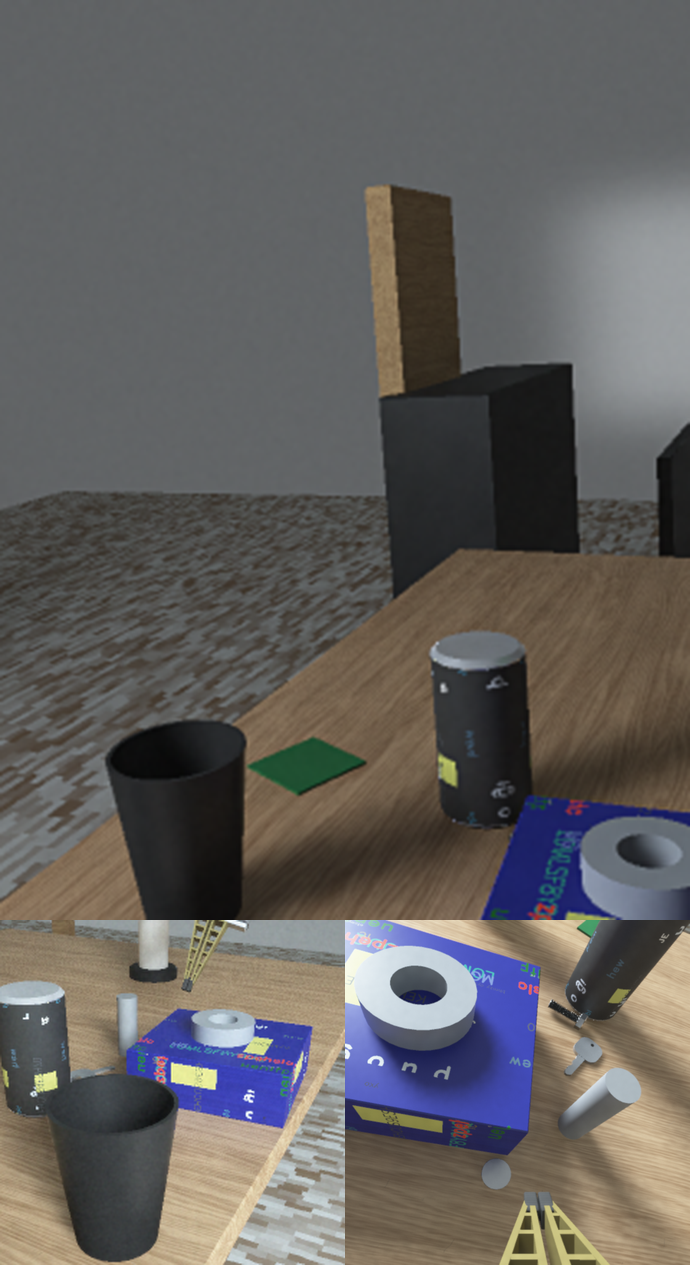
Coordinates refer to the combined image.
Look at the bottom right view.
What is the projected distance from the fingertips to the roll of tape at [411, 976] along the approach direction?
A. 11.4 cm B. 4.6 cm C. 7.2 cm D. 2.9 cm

B

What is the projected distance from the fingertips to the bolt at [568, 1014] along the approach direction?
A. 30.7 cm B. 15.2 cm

B

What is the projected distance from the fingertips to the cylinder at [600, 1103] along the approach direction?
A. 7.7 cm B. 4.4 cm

B

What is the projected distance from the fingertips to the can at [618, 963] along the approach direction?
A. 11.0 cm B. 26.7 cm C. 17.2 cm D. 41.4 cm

A

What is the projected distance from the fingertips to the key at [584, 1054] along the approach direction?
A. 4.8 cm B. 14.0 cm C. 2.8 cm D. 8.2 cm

B

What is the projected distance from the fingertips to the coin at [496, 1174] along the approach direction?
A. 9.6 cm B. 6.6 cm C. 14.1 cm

B

